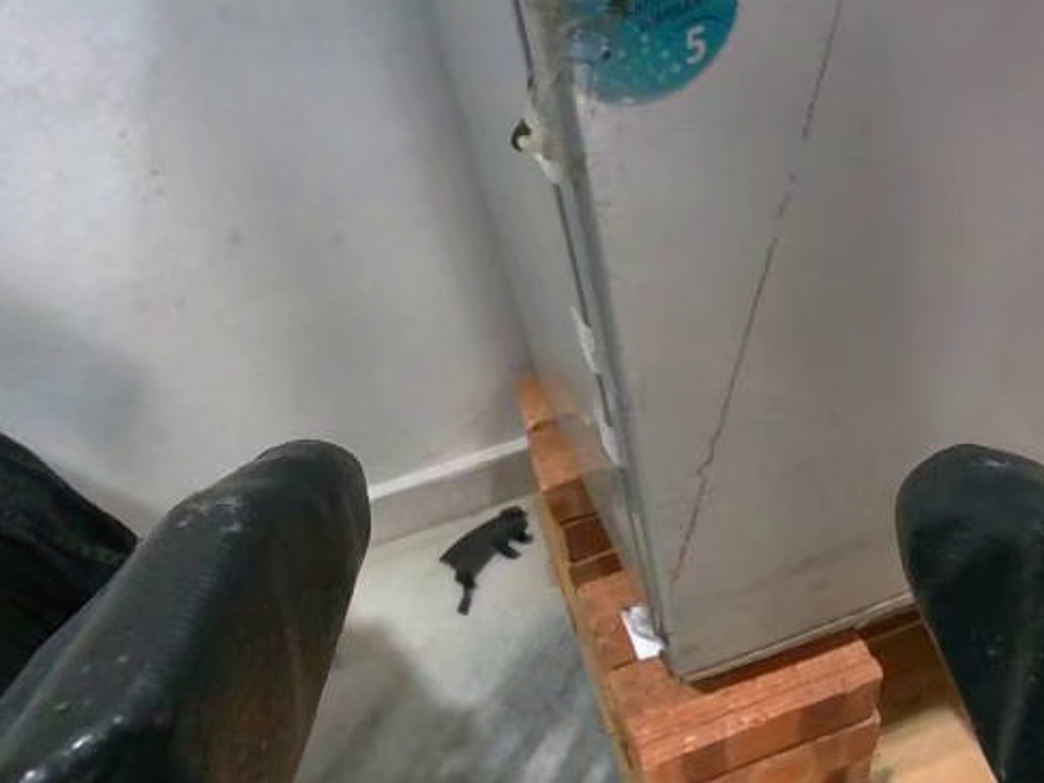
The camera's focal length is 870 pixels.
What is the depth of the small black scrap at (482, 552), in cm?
108.8
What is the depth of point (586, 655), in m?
0.943
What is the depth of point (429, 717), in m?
0.931
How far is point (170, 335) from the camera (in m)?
0.889
